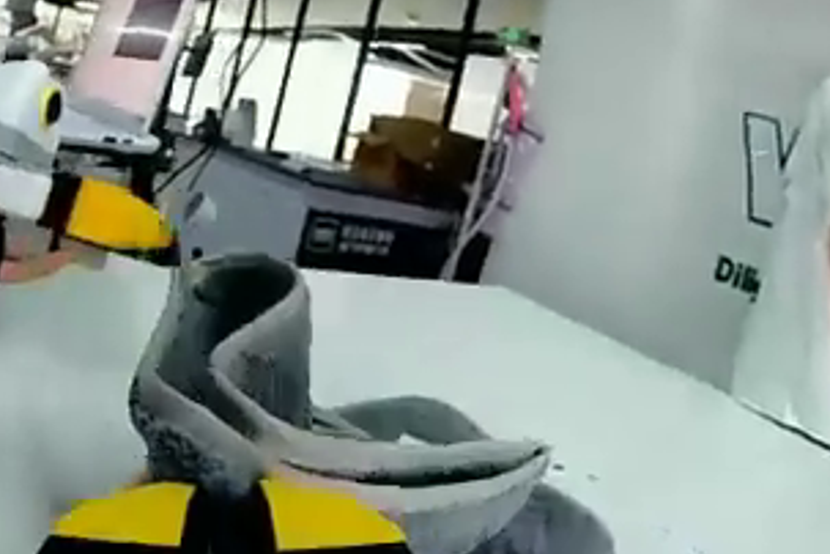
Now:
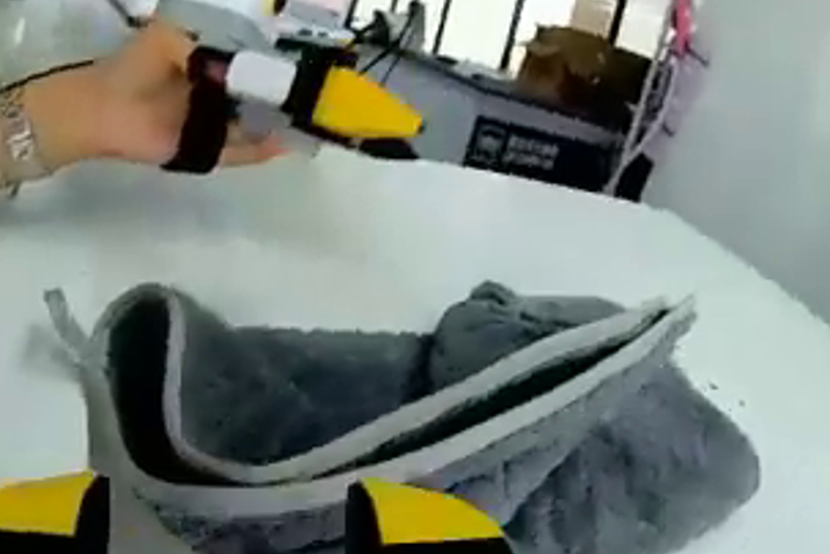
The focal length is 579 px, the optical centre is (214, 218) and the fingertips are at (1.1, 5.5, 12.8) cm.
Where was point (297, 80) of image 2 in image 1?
[51, 195]
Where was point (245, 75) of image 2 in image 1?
[3, 190]
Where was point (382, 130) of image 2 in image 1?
[147, 241]
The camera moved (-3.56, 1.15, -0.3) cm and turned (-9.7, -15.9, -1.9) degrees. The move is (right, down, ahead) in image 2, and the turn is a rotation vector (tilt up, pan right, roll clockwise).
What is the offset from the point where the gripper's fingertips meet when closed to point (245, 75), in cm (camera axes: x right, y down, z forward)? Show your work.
Match in image 1: (3, 190)
Lens distortion: too large to triangulate
Estimated depth: about 28.1 cm
Right of the camera: about 1.5 cm
Down from the camera: about -7.1 cm
Offset = (right, down, depth) - fingertips = (1.5, -7.1, 28.1) - (1.1, 5.5, 12.8) = (0.4, -12.6, 15.3) cm
Would the fingertips close on that exact spot? no
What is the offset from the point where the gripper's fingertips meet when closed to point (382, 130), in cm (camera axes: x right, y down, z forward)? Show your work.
Match in image 1: (147, 241)
Lens distortion: too large to triangulate
Estimated depth: about 25.5 cm
Right of the camera: about 7.7 cm
Down from the camera: about -4.0 cm
Offset = (right, down, depth) - fingertips = (7.7, -4.0, 25.5) - (1.1, 5.5, 12.8) = (6.6, -9.5, 12.7) cm
Would the fingertips close on that exact spot? no
